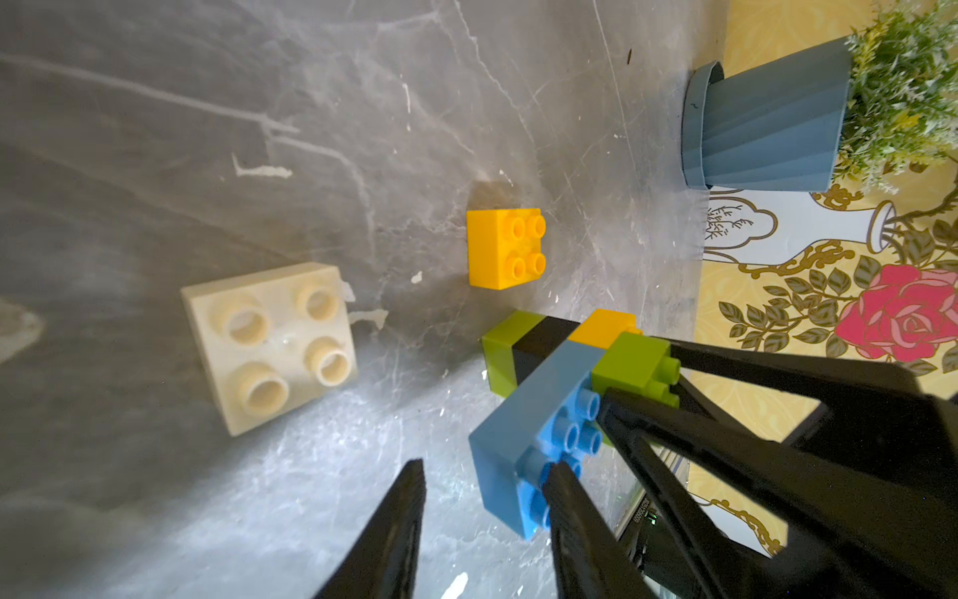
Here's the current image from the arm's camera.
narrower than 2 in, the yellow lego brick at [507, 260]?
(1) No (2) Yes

2

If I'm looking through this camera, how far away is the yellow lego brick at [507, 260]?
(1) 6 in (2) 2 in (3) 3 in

1

